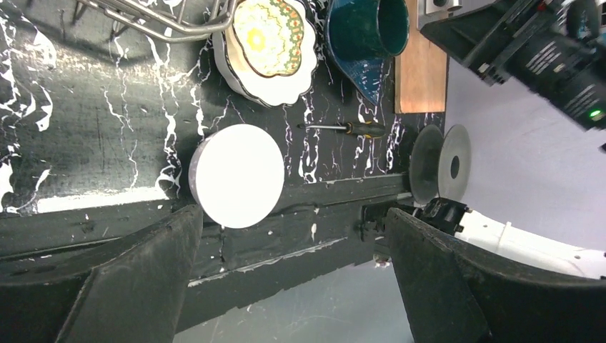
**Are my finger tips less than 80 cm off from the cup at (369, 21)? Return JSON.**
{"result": true}

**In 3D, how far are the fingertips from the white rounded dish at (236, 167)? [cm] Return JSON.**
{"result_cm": 18.7}

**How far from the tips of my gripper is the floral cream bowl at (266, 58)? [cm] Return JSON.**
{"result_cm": 27.4}

